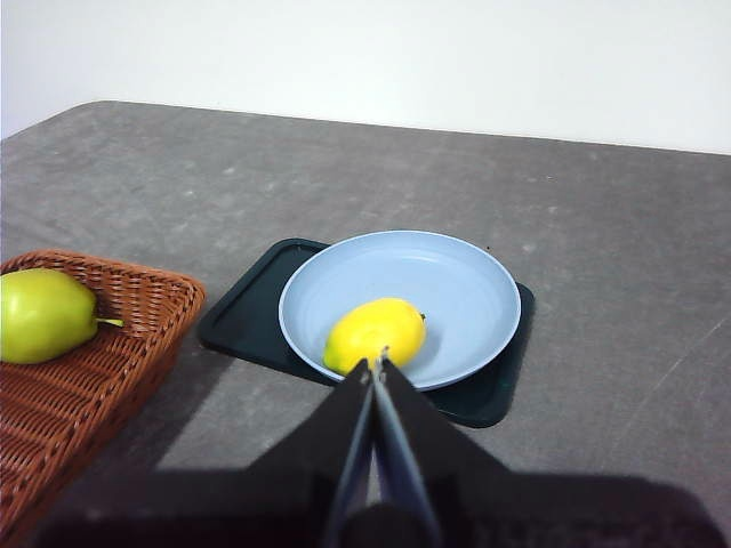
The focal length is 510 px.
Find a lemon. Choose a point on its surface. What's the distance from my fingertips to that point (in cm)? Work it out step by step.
Where the fingertips would meet: pixel (378, 396), depth ≈ 12.3 cm
Lemon: pixel (374, 333), depth ≈ 36.5 cm
Ahead = object depth - fingertip depth = 36.5 - 12.3 = 24.2 cm
Right of the fingertips ≈ -0.1 cm
Down from the fingertips ≈ 1.4 cm
Distance = √(ahead² + right² + down²) = √(24.2² + (-0.1)² + 1.4²) = 24.2 cm
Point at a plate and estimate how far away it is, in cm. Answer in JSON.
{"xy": [458, 287], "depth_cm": 46.4}
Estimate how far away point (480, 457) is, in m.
0.084
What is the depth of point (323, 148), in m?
0.751
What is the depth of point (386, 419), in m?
0.105
